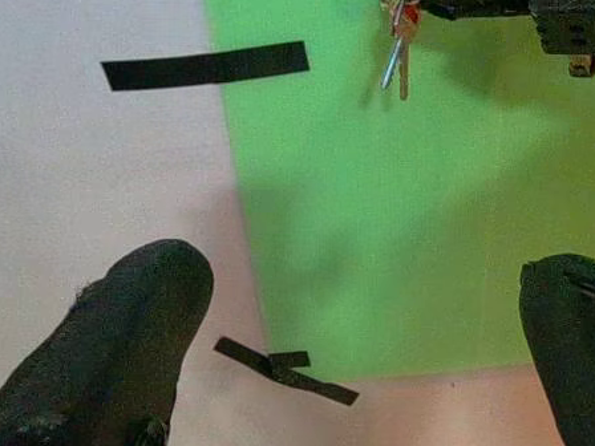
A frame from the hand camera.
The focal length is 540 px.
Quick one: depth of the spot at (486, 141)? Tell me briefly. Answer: Somewhere near 12.9in.
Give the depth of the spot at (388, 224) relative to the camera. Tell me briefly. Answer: About 14.0in from the camera.
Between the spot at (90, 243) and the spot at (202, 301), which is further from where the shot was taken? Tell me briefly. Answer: the spot at (90, 243)
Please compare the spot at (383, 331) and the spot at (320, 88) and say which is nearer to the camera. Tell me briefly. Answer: The spot at (320, 88), I think.
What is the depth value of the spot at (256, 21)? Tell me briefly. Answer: 11.7in, roughly.
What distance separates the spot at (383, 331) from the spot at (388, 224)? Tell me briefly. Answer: About 3.5in, straight-line.
